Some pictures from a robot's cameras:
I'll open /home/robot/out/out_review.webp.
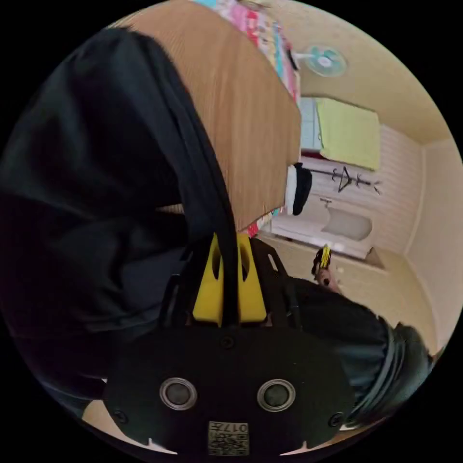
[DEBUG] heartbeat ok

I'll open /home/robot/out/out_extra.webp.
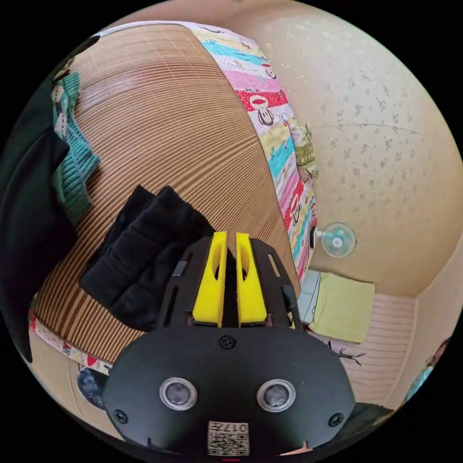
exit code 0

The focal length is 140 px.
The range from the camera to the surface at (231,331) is 50mm.
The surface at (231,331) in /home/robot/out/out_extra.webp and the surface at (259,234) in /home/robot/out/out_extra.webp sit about 431mm from each other.
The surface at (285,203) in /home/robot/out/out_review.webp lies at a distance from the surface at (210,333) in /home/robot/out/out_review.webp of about 840mm.
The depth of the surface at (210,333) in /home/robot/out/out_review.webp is 49mm.
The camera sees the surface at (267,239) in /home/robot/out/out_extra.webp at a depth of 520mm.
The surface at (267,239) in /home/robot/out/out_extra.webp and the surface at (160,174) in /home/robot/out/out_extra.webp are 428mm apart.
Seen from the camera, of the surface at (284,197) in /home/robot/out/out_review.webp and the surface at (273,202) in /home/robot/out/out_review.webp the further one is the surface at (284,197) in /home/robot/out/out_review.webp.
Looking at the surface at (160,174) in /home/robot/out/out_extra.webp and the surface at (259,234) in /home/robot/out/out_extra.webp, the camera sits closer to the surface at (160,174) in /home/robot/out/out_extra.webp.
